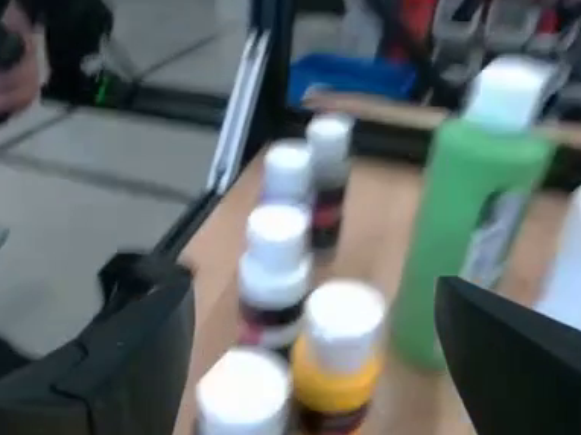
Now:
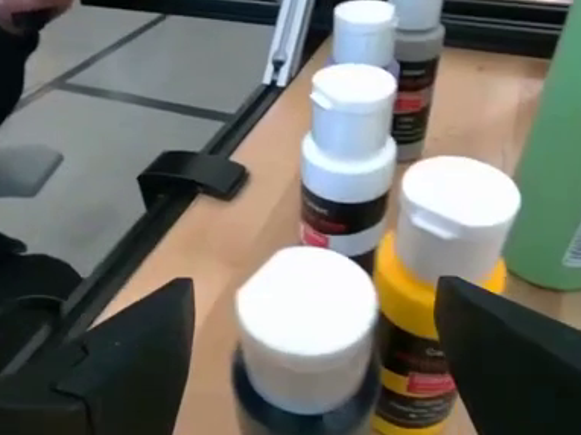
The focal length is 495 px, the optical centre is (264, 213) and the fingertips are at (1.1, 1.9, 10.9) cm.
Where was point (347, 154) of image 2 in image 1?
[272, 273]
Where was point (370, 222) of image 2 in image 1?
[292, 318]
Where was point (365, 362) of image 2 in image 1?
[281, 430]
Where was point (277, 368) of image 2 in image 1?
[224, 432]
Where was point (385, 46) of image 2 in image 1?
[304, 182]
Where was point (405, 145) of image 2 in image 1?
[324, 249]
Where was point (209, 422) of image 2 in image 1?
out of view
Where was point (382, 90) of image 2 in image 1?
[298, 229]
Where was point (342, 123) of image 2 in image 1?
[269, 250]
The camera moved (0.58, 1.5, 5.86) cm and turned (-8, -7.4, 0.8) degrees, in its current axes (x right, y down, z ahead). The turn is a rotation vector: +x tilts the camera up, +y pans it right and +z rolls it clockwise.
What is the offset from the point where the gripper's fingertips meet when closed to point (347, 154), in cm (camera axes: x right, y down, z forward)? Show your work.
Same point in image 1: (272, 273)
Lens distortion: small
Without the rotation = (272, 273) rotated by (8, 7.4, -0.8) degrees = (337, 203)
Parallax in y = 203 - 154 = 49 px
Pixels from centre = 203 - 213 = -10 px
Depth = (focal length * move down - pixels from centre * move ahead) / parallax = (495 * 1.5 - (-10) * 5.86) / 49 = (742.5 - (-58.6)) / 49 = 801.1 / 49 = 16.3 cm
Right of the camera = (x - centre x) * depth / focal length = (347 - 264) * 16.3 / 495 = 2.7 cm
Down from the camera = (y - centre y) * depth / focal length = (154 - 213) * 16.3 / 495 = -1.9 cm
Offset = (right, down, depth) - fingertips = (2.7, -1.9, 16.3) - (1.1, 1.9, 10.9) = (1.6, -3.8, 5.4) cm
Between the fingers? no
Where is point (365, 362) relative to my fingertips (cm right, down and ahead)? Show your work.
Same point in image 1: (281, 430)
Lens distortion: small
Without the rotation = (281, 430) rotated by (8, 7.4, -0.8) degrees = (346, 353)
Parallax in x = 346 - 365 = -19 px
Pixels from centre = 346 - 264 = 82 px
Depth = (focal length * move right - pixels from centre * move ahead) / parallax = (495 * 0.58 - 82 * 5.86) / (-19) = (287.1 - 480.52) / (-19) = -193.42 / (-19) = 10.2 cm
Right of the camera = (x - centre x) * depth / focal length = (365 - 264) * 10.2 / 495 = 2.1 cm
Down from the camera = (y - centre y) * depth / focal length = (362 - 213) * 10.2 / 495 = 3.1 cm
Offset = (right, down, depth) - fingertips = (2.1, 3.1, 10.2) - (1.1, 1.9, 10.9) = (1.0, 1.2, -0.7) cm
Between the fingers? yes
